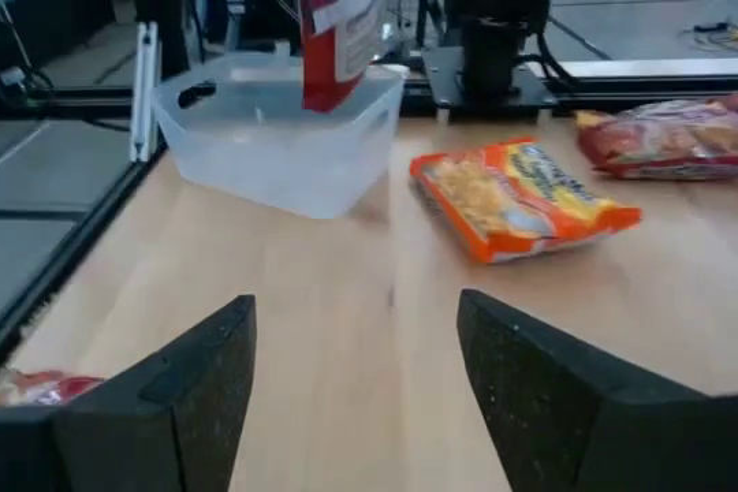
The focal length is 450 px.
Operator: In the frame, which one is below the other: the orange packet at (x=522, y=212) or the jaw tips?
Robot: In the frame, the jaw tips are below the orange packet at (x=522, y=212).
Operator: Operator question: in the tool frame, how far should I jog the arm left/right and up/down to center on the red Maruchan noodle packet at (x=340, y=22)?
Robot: To line the gripper up with the red Maruchan noodle packet at (x=340, y=22) in its own frame, it should move 1.1cm to the right and 9.5cm up.
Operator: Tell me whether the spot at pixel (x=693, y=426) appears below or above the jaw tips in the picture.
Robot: In the picture, the spot at pixel (x=693, y=426) is below the jaw tips.
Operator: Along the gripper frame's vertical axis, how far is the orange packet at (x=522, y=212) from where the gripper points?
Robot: The up/down offset of the orange packet at (x=522, y=212) from the tool axis, in the gripper frame, is 3.1cm down.
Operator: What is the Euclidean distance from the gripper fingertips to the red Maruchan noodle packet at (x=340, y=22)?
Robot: Around 29.1cm to the red Maruchan noodle packet at (x=340, y=22).
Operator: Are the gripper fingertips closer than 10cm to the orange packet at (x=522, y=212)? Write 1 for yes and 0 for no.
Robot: 0
